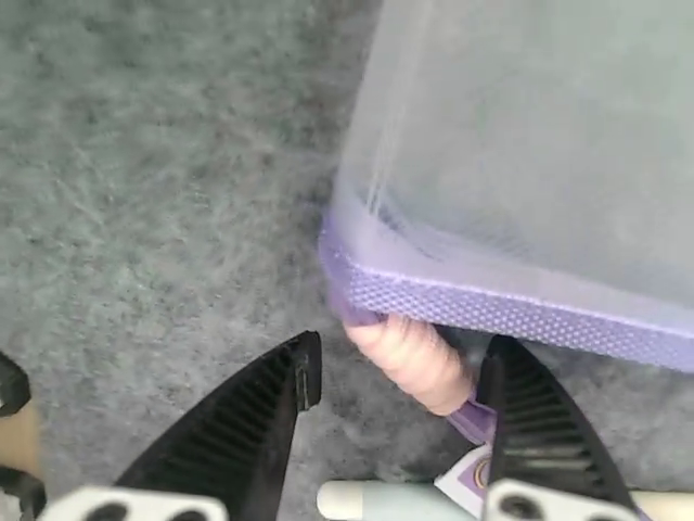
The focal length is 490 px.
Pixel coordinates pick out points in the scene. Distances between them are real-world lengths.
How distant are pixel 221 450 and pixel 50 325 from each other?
8.1 cm

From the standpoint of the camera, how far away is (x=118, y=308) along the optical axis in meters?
0.137

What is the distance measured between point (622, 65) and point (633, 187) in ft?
0.090

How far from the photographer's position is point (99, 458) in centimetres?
16.5

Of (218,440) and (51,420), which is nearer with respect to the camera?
(218,440)

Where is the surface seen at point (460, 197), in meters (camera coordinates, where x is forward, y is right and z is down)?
(0.118, 0.028, -0.014)

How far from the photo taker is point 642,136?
0.110 metres

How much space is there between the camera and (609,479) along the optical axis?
3.16 inches

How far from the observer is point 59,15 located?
0.337 ft

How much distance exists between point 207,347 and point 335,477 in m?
0.065

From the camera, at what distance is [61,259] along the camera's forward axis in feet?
0.427

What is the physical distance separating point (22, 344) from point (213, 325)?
0.186 ft

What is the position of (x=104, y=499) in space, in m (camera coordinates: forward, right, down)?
(0.073, -0.035, 0.036)

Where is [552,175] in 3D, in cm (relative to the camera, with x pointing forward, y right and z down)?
(11.5, 4.9, -1.9)

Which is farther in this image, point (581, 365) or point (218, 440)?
point (581, 365)

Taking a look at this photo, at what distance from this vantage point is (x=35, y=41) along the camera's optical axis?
10.5 cm

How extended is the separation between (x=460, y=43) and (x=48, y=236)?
0.110 metres

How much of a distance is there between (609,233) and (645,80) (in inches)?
1.38

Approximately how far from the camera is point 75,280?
0.133 meters

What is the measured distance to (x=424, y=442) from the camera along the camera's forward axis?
0.514ft
